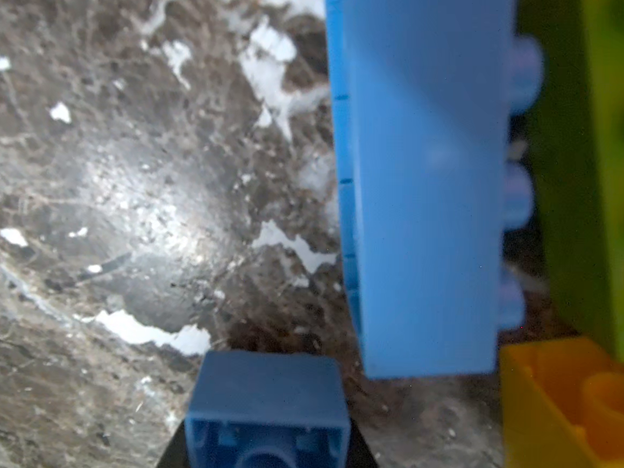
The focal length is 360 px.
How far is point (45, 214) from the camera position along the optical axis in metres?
0.08

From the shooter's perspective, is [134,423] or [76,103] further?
[134,423]

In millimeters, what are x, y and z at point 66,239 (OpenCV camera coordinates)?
(-62, 1, 84)

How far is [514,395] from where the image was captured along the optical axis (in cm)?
9.1

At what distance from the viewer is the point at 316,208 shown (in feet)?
0.28

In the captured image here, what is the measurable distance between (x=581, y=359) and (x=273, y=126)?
8.2 cm

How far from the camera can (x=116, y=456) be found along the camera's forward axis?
10.5 cm

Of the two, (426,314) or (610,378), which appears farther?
(610,378)

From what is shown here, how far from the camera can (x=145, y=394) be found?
0.10 m

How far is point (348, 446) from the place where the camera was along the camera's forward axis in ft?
0.25

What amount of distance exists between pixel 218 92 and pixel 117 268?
0.159 feet

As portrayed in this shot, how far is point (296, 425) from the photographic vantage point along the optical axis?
7.1 centimetres

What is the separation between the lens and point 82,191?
3.18 inches

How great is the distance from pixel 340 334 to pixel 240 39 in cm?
6.8

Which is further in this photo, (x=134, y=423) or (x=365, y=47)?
(x=134, y=423)

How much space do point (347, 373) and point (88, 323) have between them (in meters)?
0.07

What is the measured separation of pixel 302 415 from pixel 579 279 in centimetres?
5.9

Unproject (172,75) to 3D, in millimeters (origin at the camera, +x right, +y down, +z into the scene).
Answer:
(-30, -32, 74)

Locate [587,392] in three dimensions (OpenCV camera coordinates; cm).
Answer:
(5.2, 2.9, 7.9)

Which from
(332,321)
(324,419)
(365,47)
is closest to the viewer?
(365,47)

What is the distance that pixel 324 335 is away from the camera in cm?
9.4

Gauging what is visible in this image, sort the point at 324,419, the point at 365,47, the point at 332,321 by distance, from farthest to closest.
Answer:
the point at 332,321, the point at 324,419, the point at 365,47

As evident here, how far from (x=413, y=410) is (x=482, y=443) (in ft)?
0.07
